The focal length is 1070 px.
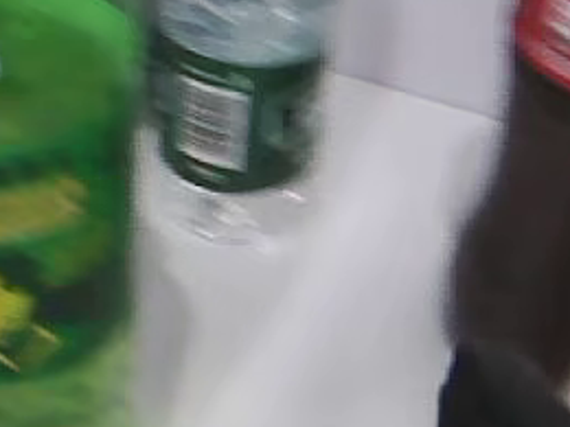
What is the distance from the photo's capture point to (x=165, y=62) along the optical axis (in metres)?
0.34

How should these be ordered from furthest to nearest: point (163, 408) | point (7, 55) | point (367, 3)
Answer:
point (367, 3) > point (163, 408) > point (7, 55)

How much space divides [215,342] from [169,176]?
2.69 inches

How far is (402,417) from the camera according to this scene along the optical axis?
0.32m

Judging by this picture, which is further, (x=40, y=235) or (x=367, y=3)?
(x=367, y=3)

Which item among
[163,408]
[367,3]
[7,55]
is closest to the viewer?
[7,55]

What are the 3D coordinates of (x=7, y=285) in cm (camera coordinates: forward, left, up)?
(18.8, 4.9, -1.3)

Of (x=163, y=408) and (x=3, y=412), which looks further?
(x=163, y=408)

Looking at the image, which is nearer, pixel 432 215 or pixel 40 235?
pixel 40 235

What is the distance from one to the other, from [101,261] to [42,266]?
0.01 m

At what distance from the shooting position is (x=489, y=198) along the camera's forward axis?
32.0 centimetres

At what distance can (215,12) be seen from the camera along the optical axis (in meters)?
0.32

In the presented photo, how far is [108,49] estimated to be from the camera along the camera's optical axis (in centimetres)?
17.5

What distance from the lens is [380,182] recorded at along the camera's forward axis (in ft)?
1.31

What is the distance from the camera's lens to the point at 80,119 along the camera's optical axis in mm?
175

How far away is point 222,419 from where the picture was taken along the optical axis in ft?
1.01

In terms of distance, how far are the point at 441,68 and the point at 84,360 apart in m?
0.27

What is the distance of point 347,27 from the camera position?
45.0cm

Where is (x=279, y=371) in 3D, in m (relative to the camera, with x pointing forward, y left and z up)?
(0.324, 0.002, -0.047)

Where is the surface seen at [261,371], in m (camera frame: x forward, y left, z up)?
(0.323, 0.007, -0.047)

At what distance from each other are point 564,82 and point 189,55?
0.12 meters

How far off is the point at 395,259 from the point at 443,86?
10.6 centimetres

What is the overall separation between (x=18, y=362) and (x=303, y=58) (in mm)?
163
